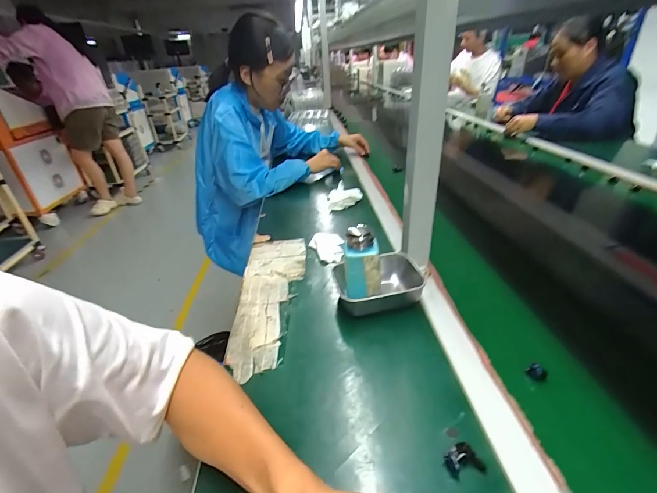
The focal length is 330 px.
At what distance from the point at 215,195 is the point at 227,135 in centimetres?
22.2

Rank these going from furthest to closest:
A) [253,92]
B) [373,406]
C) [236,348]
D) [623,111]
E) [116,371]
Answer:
[623,111]
[253,92]
[236,348]
[373,406]
[116,371]

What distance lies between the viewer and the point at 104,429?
288 mm

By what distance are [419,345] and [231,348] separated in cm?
26.6

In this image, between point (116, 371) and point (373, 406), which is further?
point (373, 406)

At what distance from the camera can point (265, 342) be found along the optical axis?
475 millimetres

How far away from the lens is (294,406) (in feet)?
1.27

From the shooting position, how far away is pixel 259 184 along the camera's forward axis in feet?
3.24

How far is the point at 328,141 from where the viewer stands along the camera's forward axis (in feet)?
4.26

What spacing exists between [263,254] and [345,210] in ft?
0.92

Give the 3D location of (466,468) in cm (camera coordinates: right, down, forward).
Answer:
(13.1, 21.2, 31.1)

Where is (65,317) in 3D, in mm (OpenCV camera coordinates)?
(-211, 57, 262)

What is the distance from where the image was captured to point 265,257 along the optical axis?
68.1 centimetres

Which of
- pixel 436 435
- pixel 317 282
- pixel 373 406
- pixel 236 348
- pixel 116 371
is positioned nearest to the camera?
pixel 116 371

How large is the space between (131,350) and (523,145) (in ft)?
5.00

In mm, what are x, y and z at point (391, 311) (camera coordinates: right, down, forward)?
(96, 100, 500)

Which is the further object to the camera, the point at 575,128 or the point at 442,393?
the point at 575,128

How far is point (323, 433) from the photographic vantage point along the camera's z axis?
0.36m

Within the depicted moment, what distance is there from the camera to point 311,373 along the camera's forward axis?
1.396 feet

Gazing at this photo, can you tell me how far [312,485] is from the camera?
24.1 centimetres

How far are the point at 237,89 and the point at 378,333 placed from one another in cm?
87.9

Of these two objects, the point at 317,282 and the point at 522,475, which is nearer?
the point at 522,475

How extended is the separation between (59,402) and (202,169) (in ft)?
3.17
